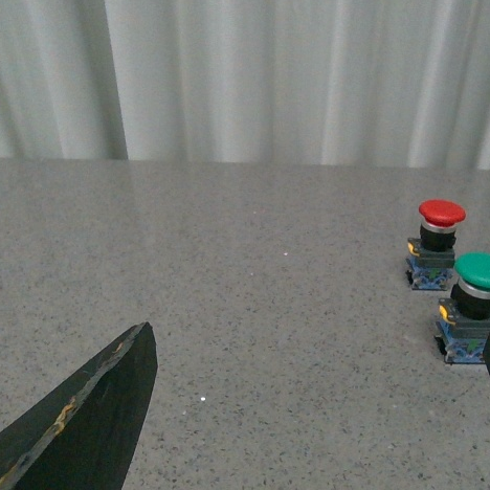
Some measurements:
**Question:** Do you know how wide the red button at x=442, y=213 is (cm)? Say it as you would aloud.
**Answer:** four centimetres

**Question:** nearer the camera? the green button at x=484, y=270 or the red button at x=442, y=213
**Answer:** the green button

